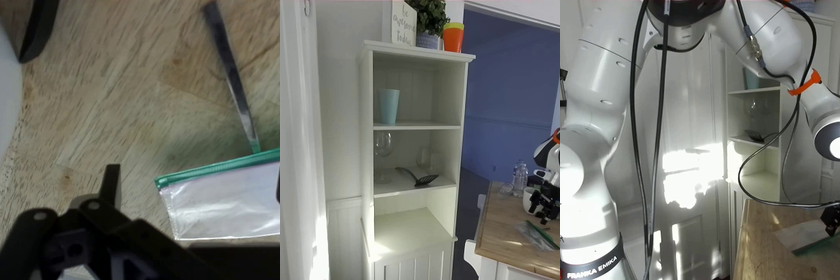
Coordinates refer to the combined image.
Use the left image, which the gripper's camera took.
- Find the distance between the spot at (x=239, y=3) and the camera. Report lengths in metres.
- approx. 0.144 metres
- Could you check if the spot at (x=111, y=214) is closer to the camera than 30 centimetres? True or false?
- true
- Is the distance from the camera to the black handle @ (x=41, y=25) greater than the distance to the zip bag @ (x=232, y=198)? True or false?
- false
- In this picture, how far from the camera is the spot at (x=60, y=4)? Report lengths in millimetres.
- approx. 147 millimetres
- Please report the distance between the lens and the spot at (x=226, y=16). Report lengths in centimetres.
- approx. 14.8 centimetres
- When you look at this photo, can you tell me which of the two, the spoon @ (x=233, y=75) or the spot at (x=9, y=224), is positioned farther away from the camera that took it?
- the spot at (x=9, y=224)
